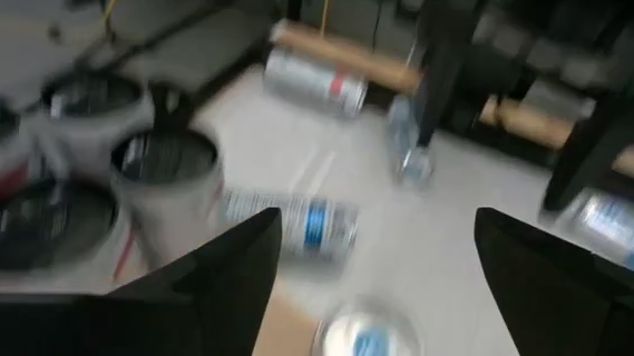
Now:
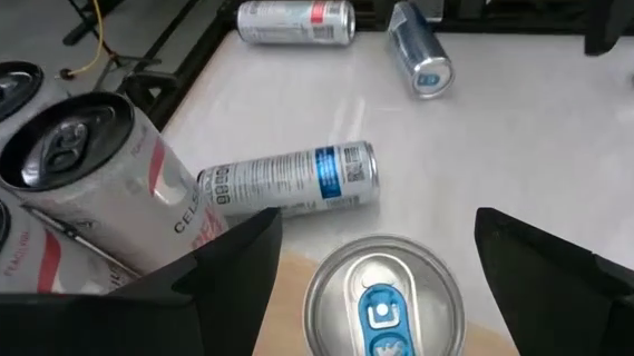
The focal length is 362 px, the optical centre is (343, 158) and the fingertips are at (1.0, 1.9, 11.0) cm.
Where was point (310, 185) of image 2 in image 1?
[297, 232]
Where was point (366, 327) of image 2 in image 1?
out of view
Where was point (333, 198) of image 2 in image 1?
[312, 251]
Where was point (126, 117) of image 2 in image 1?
[212, 154]
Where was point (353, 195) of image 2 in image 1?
[329, 251]
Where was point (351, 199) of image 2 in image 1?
[326, 256]
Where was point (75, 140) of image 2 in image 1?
[171, 156]
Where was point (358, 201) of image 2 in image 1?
[331, 258]
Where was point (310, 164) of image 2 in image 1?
[303, 213]
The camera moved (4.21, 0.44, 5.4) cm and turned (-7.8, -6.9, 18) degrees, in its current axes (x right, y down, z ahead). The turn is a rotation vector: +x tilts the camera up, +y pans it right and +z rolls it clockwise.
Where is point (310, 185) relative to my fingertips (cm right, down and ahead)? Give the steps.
Match in image 1: (297, 232)
Lens distortion: small
Without the rotation = (297, 232) rotated by (7.8, 6.9, -18) degrees = (358, 186)
Disparity in x = 358 − 310 = 48 px
Pixels from centre = 358 − 343 = 15 px
Depth = (focal length × move right − pixels from centre × move ahead) / disparity = (362 × 4.21 − 15 × 5.4) / 48 = (1524.02 − 81) / 48 = 1443.02 / 48 = 30.1 cm
Right of the camera = (x − centre x) × depth / focal length = (310 − 343) × 30.1 / 362 = -2.7 cm
Down from the camera = (y − centre y) × depth / focal length = (185 − 158) × 30.1 / 362 = 2.2 cm
Offset = (right, down, depth) − fingertips = (-2.7, 2.2, 30.1) − (1.0, 1.9, 11.0) = (-3.7, 0.3, 19.1) cm
Would the fingertips close on that exact spot? no
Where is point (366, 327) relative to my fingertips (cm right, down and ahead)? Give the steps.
Match in image 1: out of view, so can't triangulate
Estimated depth ≈ 13.0 cm
Right of the camera = (x − centre x) × depth / focal length = (366 − 343) × 13.0 / 362 = 0.8 cm
Down from the camera = (y − centre y) × depth / focal length = (327 − 158) × 13.0 / 362 = 6.1 cm
Offset = (right, down, depth) − fingertips = (0.8, 6.1, 13.0) − (1.0, 1.9, 11.0) = (-0.2, 4.2, 2.0) cm
Would the fingertips close on that exact spot? no
